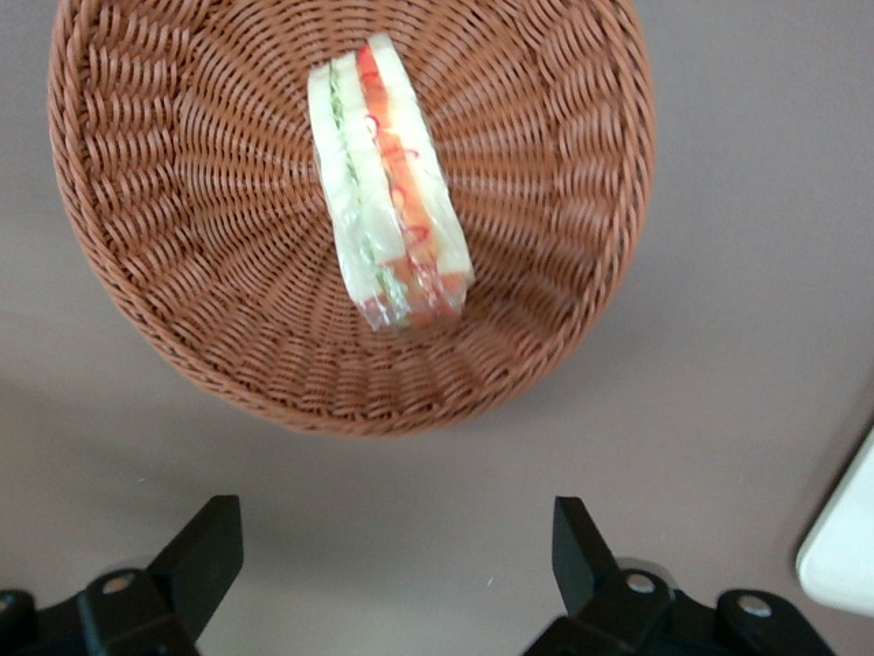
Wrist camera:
Prompt: Dragging the tray at x=840, y=548 to the right in the image: toward the centre or away from the centre?
Response: away from the centre

Prompt: Which half, bottom or top, does the round reddish-brown basket at x=165, y=274 occupy after the frame is given a three-quarter turn anticlockwise?
Response: top

Prompt: The tray at x=840, y=548 gets reached by a sideways scan starting at the image centre if the scan goes which way, right or left?
Response: right

Prompt: Splitting the image down the middle and listing items per half, on which half's list, right or left, does the round reddish-brown basket at x=165, y=274 appear?
Response: left

